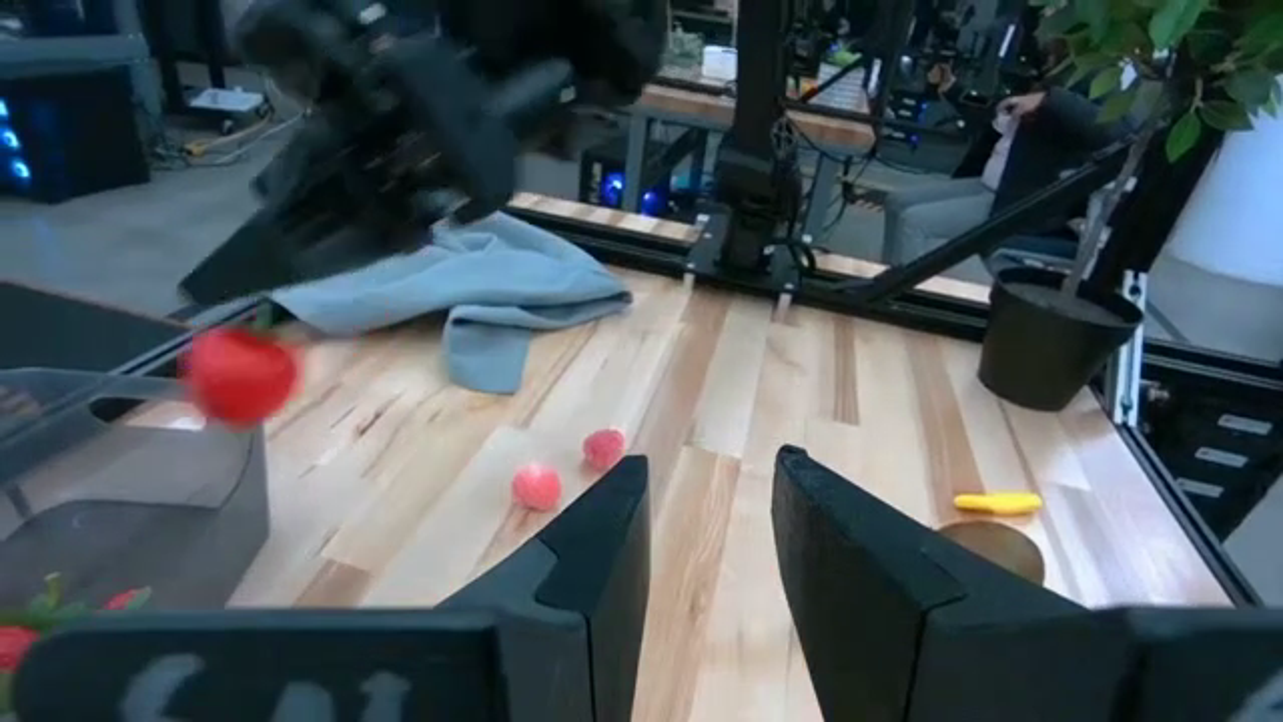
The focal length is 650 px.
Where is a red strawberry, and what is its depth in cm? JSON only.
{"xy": [237, 368], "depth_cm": 23.8}
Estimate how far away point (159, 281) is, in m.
2.311
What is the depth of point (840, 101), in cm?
195.1
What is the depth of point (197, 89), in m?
3.877
